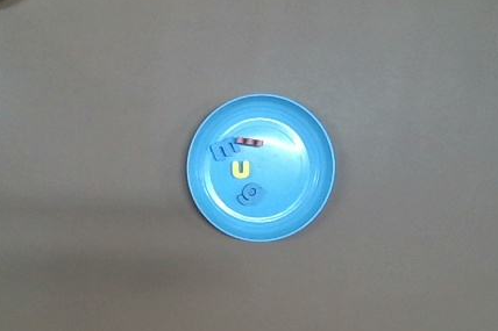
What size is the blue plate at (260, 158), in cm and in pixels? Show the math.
True size ≈ 19.7 cm
Edges: (186, 167), (334, 167)
Apparent size = 334 − 186 = 148 px
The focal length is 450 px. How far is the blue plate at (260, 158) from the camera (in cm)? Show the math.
Depth = focal length × true size ÷ apparent size = 450 × 19.7 ÷ 148 = 59.9 cm
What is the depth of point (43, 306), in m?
0.651
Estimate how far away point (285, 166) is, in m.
0.617
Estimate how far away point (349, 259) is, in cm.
63.7
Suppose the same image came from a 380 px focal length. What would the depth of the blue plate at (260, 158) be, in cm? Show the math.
Depth = focal length × true size ÷ apparent size = 380 × 19.7 ÷ 148 = 50.6 cm
